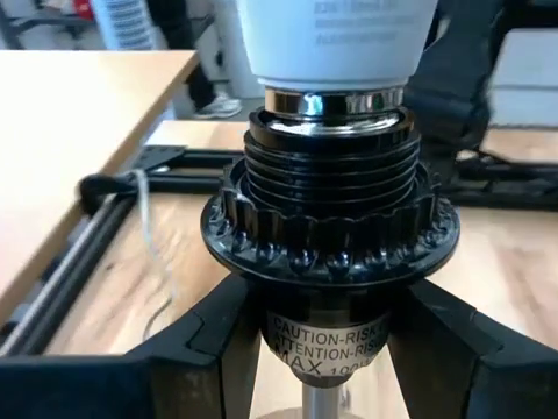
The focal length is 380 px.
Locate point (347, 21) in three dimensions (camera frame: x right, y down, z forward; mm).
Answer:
(11, -30, 61)

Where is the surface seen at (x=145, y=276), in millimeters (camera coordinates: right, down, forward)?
(-139, 70, 394)

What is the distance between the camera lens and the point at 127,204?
0.47 meters

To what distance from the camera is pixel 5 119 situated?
2.143ft

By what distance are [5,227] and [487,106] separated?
0.55 m

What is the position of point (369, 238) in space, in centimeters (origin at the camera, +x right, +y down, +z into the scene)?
(1.6, 0.5, 6.8)

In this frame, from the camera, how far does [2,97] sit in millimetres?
720

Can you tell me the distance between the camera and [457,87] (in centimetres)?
34.6

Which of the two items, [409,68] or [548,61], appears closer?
[409,68]

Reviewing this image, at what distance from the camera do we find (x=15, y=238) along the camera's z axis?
0.44 meters

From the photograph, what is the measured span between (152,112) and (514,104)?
2.23 meters

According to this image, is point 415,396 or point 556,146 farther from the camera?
point 556,146

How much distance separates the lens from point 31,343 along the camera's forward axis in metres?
0.33

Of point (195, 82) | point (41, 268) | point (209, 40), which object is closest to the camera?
point (41, 268)

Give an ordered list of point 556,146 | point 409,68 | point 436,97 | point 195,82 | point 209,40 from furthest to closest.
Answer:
point 209,40, point 195,82, point 556,146, point 436,97, point 409,68

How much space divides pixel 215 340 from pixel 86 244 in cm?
40.6

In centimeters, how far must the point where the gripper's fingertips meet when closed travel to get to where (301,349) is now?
2.9

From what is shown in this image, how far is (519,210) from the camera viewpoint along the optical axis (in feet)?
1.42

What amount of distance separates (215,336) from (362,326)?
33 millimetres

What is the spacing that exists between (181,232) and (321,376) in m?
0.37

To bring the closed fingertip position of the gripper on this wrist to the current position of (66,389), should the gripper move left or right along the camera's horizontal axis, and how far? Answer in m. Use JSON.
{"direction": "left", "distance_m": 0.033}

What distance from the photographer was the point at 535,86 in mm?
2285

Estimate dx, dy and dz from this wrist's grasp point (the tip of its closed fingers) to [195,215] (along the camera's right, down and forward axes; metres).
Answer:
(-0.113, -0.012, 0.349)

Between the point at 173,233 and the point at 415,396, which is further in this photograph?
the point at 173,233

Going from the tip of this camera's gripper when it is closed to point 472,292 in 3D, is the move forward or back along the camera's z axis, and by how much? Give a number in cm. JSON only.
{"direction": "forward", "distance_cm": 24.8}

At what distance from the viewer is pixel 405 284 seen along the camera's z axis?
69 mm

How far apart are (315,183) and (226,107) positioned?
2.35m
